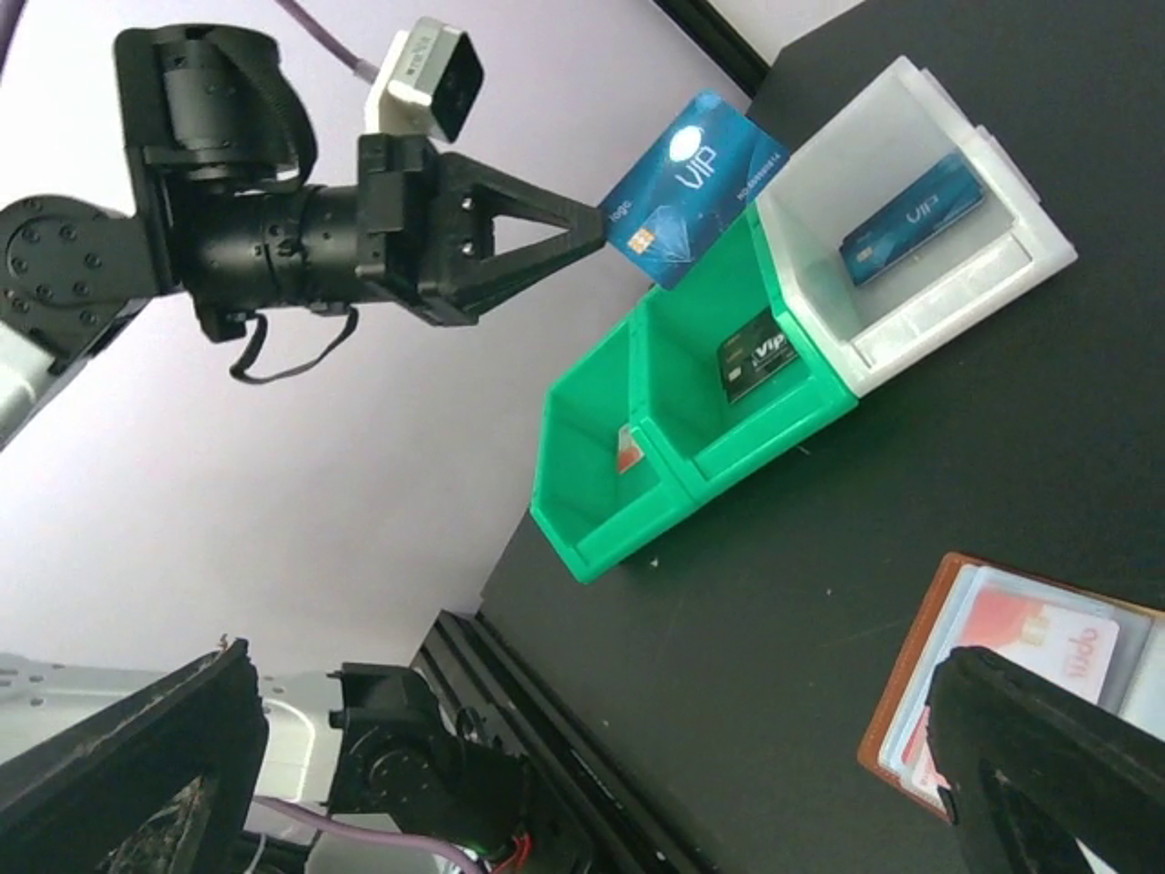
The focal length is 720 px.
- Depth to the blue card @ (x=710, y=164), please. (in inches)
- Roughly 12.9 in from the viewpoint.
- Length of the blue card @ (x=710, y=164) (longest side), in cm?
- close to 8.2 cm
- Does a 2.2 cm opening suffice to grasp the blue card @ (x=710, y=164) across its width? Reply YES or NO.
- NO
